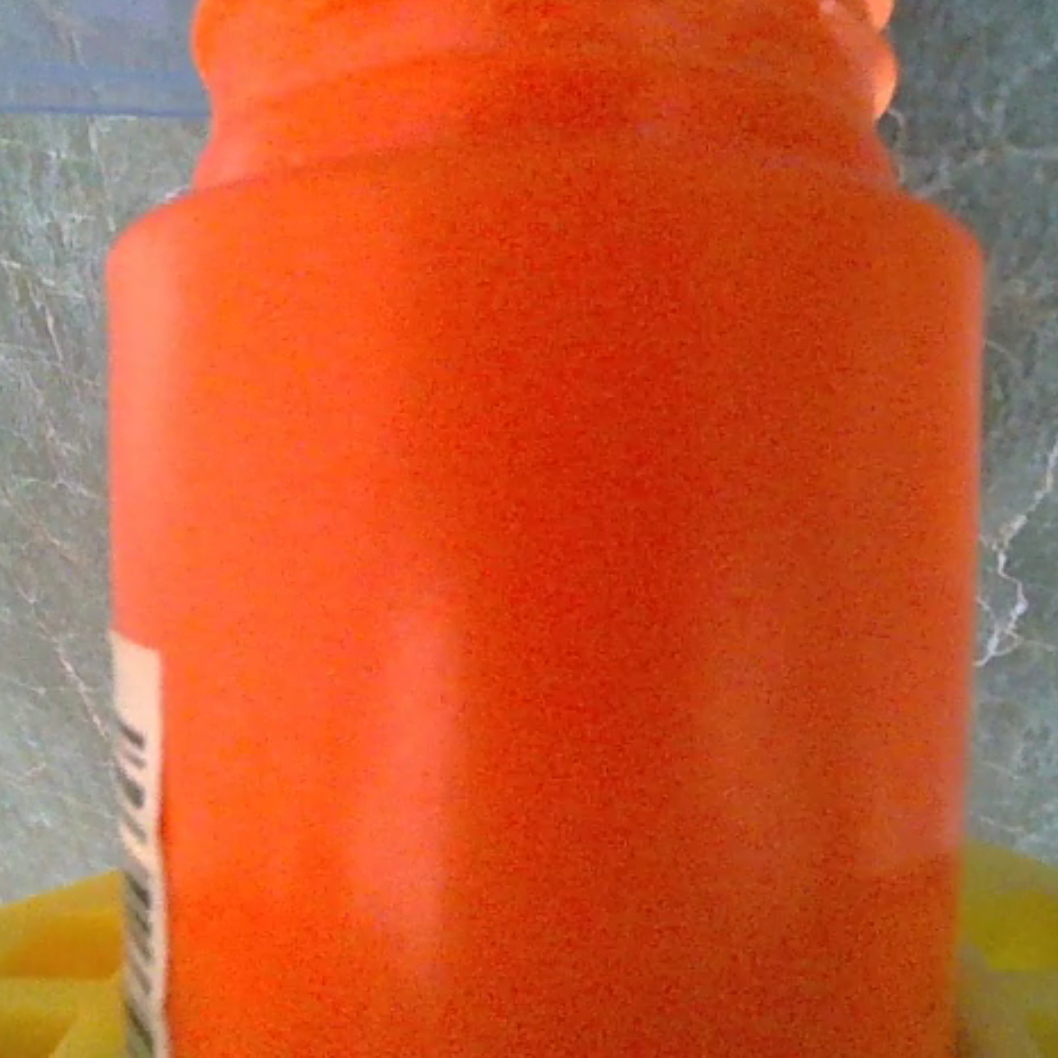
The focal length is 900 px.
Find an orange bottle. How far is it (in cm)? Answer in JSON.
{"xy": [548, 332], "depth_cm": 4.5}
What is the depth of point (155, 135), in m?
0.118
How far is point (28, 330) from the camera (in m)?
0.149
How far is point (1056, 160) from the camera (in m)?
0.081
